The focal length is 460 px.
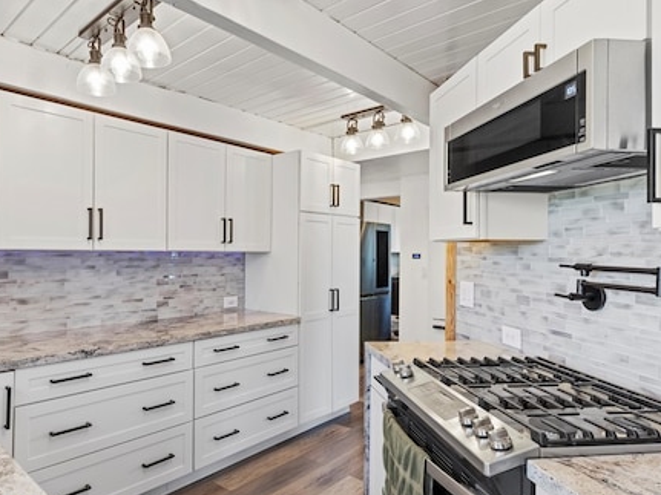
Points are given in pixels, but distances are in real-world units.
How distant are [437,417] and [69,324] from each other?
2.25 metres

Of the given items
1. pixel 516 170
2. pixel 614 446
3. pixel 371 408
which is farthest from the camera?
pixel 371 408

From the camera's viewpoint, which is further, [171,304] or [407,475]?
[171,304]

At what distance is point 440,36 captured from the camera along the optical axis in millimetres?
2425

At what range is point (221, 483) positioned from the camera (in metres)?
2.68

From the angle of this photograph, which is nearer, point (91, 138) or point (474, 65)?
point (474, 65)

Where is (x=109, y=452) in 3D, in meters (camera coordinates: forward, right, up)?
(2.22, -1.14, -1.06)

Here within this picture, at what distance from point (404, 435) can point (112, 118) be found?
2.30 meters

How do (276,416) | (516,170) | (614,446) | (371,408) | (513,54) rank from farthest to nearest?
(276,416)
(371,408)
(513,54)
(516,170)
(614,446)

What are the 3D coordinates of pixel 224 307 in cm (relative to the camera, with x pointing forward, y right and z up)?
(358, -86, -48)

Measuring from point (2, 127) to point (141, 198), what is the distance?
81 centimetres

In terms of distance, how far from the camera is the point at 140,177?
270 centimetres

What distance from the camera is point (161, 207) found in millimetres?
2816

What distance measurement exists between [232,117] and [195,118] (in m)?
0.36

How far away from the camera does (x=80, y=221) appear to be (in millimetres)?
2418

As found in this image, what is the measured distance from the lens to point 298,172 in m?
3.43

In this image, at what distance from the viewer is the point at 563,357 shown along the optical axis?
2021 mm

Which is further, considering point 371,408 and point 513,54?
point 371,408

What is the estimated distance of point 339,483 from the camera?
2752mm

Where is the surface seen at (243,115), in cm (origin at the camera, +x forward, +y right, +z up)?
(357, -70, 104)

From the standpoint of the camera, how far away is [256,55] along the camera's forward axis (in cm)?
262

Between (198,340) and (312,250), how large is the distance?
1.21 meters

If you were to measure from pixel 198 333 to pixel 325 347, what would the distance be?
4.19 ft
